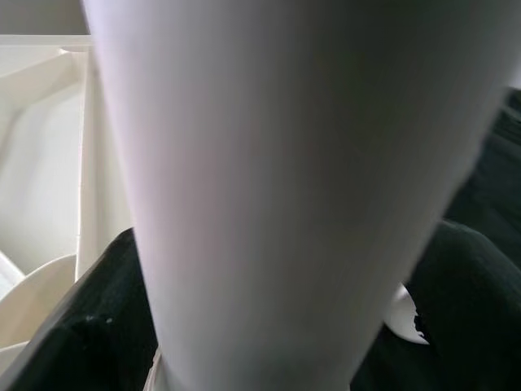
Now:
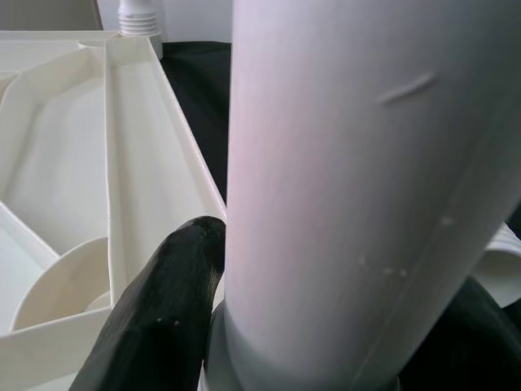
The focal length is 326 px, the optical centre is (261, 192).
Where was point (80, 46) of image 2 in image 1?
[61, 52]
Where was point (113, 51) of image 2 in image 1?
[96, 57]
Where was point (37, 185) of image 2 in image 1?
[9, 198]
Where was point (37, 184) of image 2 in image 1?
[10, 197]
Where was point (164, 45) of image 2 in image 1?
hidden
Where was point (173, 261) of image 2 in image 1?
on the gripper
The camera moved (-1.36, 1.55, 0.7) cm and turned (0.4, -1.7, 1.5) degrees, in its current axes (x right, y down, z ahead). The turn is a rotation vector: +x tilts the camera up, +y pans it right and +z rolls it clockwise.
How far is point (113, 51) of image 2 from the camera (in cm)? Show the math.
Match in image 1: (96, 57)
Lens distortion: small
With the camera's turn undone = (96, 57) rotated by (-0.4, 1.7, -1.5) degrees = (105, 66)
Shift in y = 66 - 51 = 15 px
Pixels from centre = 66 - 192 = -126 px
Depth = (focal length × move down - pixels from centre × move ahead) / shift = (326 × 1.55 - (-126) × 0.7) / 15 = (505.3 - (-88.2)) / 15 = 593.5 / 15 = 39.6 cm
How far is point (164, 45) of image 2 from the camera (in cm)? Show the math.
Match in image 1: hidden, so can't triangulate
Depth ≈ 48.3 cm
